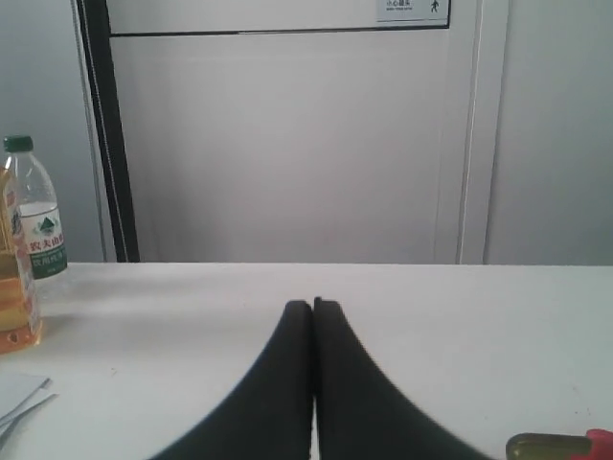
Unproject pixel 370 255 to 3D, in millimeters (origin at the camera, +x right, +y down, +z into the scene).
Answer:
(158, 114, 1142)

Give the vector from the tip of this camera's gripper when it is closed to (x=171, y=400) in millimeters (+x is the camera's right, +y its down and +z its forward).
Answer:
(-128, 150, 331)

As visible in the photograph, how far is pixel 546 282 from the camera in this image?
67.9cm

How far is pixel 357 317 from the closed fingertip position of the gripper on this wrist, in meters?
0.486

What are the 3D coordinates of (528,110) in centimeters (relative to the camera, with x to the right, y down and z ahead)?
(47.6, -20.8, 101.4)

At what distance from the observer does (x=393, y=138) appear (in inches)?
41.89

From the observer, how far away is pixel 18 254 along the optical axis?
21.17 inches

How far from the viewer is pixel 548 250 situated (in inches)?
42.98

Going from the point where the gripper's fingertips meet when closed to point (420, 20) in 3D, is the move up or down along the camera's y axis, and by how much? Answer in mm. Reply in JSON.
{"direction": "up", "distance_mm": 423}

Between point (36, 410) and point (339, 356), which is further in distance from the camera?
point (36, 410)

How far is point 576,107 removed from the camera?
100.2 cm

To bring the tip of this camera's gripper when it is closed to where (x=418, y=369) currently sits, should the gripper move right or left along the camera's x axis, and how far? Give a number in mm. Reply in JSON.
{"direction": "right", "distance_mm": 115}

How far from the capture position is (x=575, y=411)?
0.424m

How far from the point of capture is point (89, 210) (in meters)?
1.103

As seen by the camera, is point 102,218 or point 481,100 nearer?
point 481,100

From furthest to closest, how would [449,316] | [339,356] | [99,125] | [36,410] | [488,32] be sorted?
[99,125], [488,32], [449,316], [36,410], [339,356]

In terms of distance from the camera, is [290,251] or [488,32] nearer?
[488,32]

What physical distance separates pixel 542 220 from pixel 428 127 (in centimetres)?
33.6

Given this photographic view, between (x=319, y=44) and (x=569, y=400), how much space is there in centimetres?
82.4

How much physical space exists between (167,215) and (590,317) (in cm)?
92.1

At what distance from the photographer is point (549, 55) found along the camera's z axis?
3.206 feet

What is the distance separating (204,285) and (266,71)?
55.6 cm

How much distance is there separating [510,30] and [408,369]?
78.4 cm

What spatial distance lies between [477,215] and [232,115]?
0.609m

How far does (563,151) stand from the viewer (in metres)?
1.030

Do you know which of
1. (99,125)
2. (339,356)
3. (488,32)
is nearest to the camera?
(339,356)

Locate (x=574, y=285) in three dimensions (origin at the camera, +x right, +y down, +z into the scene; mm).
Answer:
(379, 108, 670)
